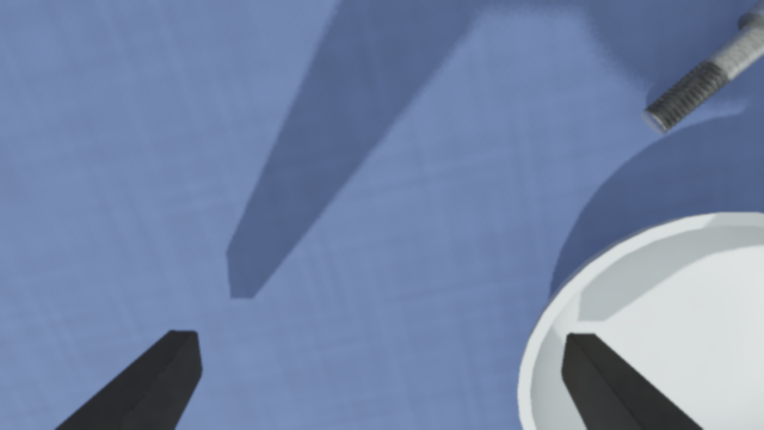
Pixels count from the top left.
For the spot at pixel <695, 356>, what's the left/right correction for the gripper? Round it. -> Best guess: 9 cm right.
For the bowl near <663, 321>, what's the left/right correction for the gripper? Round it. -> Best guess: 8 cm right.
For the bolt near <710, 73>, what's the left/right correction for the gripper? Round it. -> Best guess: 8 cm right.
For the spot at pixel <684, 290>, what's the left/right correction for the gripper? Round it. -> Best guess: 8 cm right.
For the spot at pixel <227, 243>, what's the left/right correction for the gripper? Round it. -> Best guess: 4 cm left.
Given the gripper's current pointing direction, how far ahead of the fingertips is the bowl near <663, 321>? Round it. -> Around 1 cm to go.
